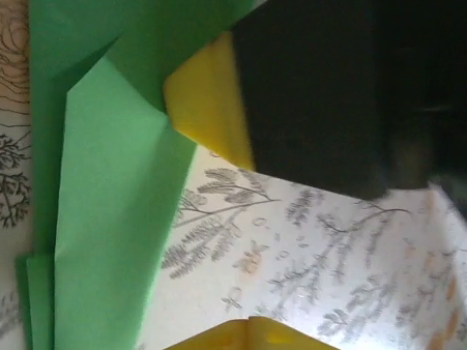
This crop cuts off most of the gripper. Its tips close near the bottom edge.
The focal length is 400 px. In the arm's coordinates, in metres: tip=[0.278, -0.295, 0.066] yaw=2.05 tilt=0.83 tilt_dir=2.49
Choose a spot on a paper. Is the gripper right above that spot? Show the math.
Paper: pixel (104, 232)
Going straight down, the gripper lands at: (139, 285)
Error right in the image ≈ -0.011 m
Error up in the image ≈ 0.019 m
Image right, in the arm's axes = (cos(yaw), sin(yaw)) = (cos(2.05), sin(2.05)) = (-0.461, 0.887)
Image up, in the arm's axes = (-sin(yaw), cos(yaw)) = (-0.887, -0.461)
Move = error right × image right + error up × image up = -0.011 × (-0.461, 0.887) + 0.019 × (-0.887, -0.461) = (-0.012, -0.019) m
New position = tip + move = (0.278, -0.295) + (-0.012, -0.019) = (0.266, -0.314) m
Length of the move = √((-0.012)² + (-0.019)²) = 0.022 m
Lined up (within 0.02 m)? 0.022 ≥ 0.02, so no
